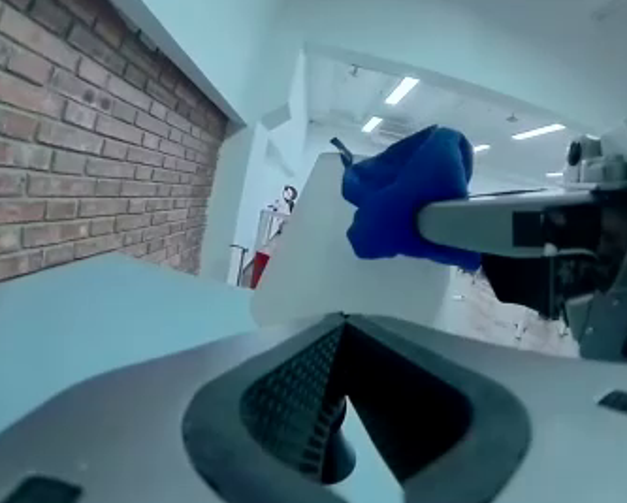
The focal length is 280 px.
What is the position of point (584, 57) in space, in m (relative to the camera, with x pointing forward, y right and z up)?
(1.659, 2.755, 1.777)

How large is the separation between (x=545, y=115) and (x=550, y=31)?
881mm

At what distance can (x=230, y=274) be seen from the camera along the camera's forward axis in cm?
188.6

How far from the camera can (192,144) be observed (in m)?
1.283

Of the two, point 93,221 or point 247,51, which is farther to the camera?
point 247,51

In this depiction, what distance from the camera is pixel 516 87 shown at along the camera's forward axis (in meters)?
1.726

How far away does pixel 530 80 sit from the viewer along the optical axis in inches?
67.48

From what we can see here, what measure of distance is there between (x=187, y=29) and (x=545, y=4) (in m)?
3.268

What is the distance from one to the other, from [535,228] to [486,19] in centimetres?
273.3

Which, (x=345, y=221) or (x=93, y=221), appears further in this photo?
(x=93, y=221)

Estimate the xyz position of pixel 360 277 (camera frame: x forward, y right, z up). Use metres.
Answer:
(0.229, 0.037, -0.022)

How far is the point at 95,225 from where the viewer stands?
2.507 ft

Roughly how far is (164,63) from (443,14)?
2.129 metres

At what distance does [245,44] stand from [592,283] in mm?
1587

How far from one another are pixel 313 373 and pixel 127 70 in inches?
37.97

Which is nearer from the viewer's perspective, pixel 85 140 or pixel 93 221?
pixel 85 140

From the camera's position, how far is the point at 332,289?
235 millimetres

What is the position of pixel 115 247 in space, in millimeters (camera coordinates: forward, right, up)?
(900, -675, -17)

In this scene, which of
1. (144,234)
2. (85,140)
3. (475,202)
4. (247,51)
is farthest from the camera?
(247,51)

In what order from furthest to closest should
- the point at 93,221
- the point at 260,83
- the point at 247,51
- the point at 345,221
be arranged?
the point at 260,83
the point at 247,51
the point at 93,221
the point at 345,221

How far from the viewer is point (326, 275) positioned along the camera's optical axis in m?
0.239

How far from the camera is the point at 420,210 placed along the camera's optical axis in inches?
6.91

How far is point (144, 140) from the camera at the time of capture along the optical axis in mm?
885
